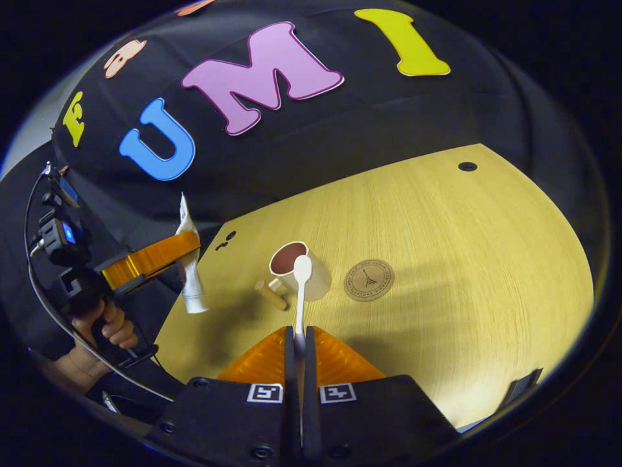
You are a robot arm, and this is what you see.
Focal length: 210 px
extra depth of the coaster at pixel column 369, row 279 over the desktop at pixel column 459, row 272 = 8.9 cm
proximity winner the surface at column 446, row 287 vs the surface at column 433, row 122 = the surface at column 446, row 287
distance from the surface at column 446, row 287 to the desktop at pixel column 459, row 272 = 3.7 cm
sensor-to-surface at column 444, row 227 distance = 34.7 cm
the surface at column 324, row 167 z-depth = 64.6 cm
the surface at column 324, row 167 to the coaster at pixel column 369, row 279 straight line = 45.0 cm
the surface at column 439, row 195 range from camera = 41.2 cm
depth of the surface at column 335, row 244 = 47.8 cm
